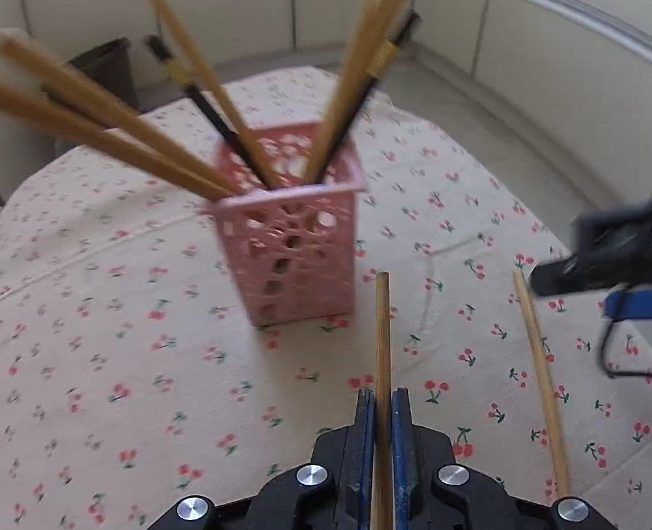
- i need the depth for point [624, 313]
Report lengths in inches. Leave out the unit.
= 7.0
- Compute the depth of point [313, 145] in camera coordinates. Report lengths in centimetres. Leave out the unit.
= 20.6
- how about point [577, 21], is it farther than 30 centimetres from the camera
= Yes.
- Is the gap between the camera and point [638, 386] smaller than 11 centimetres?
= No.
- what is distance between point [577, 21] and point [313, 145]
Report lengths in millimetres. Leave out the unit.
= 732
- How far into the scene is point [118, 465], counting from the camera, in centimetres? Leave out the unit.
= 18.4
